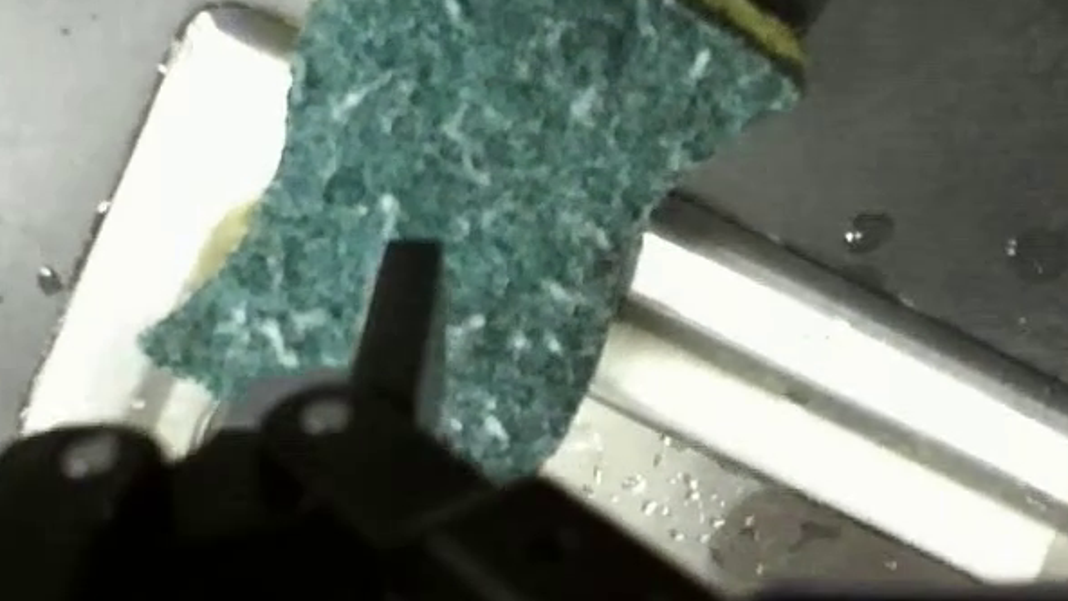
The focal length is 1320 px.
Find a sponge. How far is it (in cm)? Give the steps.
Position in the image: (536, 62)
Endpoints: (294, 68), (622, 295)
Size in pixels = sqrt((622 - 294)**2 + (295 - 68)**2) = 399 px
Actual size ~ 6.5 cm
Depth = focal length * actual size / size in pixels = 1320 * 6.5 / 399 = 21.5 cm
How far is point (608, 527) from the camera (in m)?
0.09
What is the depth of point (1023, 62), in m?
0.23
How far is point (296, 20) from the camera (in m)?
0.25
